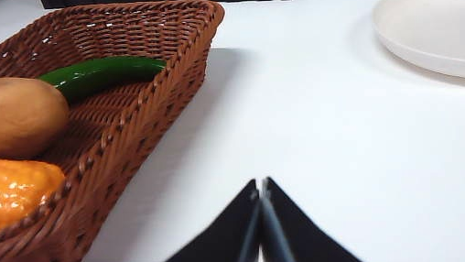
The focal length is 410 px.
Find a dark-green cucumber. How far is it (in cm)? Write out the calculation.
Position in the image: (100, 74)
Opposite edges: (99, 59), (108, 89)
Size in pixels = √((108 − 99)² + (89 − 59)²) = 31 px
Real size ≈ 2.8 cm
Distance = focal length × real size ÷ size in pixels = 410 × 2.8 ÷ 31 = 37.0 cm
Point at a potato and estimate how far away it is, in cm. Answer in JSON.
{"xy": [7, 115], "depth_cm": 27.0}
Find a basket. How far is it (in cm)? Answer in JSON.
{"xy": [158, 51], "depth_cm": 42.4}
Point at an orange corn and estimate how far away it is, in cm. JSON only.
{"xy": [3, 194], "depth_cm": 22.5}
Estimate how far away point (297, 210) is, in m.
0.106
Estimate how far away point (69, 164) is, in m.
0.307
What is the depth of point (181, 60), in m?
0.309
